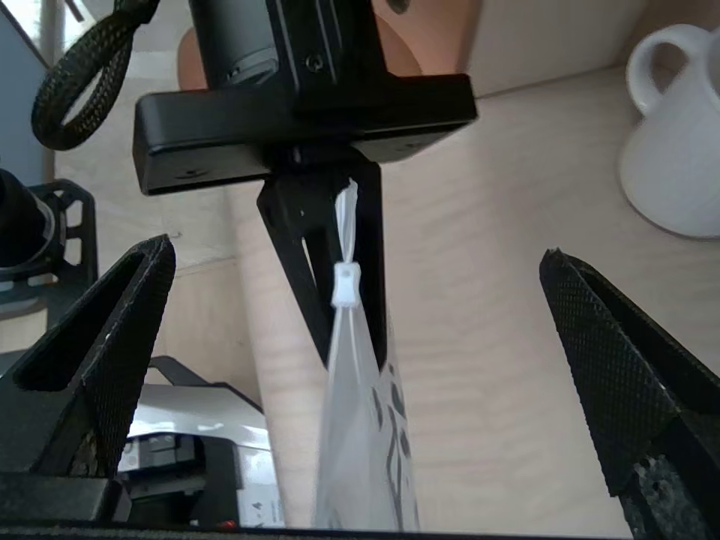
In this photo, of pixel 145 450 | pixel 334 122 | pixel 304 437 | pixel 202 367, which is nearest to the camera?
pixel 334 122

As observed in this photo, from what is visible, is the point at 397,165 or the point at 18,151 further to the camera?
the point at 18,151

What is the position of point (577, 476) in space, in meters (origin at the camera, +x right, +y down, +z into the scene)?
(0.119, 0.114, 0.273)

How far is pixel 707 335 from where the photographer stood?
0.308m

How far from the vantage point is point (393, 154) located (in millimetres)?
200

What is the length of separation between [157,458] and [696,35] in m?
0.879

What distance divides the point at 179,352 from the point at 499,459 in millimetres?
984

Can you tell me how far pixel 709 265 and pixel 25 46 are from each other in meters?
1.736

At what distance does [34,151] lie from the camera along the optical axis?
1.331m

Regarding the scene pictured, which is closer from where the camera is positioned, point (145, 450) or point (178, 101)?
point (178, 101)

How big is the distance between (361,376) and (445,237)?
21.6 centimetres

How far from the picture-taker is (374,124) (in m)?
0.165

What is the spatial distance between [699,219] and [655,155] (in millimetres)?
48

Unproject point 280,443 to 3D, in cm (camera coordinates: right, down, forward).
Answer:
(-4.8, 10.5, 28.9)

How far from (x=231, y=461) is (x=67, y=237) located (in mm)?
446

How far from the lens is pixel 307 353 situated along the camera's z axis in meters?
0.304

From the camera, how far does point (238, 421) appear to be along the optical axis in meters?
0.790

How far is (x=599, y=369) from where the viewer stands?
9.8cm

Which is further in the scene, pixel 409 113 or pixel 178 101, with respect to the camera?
pixel 409 113

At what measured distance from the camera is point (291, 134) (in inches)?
5.92

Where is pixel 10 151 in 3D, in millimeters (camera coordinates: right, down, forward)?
(-951, -325, 1233)

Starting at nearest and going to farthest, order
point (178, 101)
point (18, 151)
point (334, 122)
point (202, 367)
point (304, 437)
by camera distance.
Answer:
1. point (178, 101)
2. point (334, 122)
3. point (304, 437)
4. point (202, 367)
5. point (18, 151)

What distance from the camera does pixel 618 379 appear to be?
0.092 metres
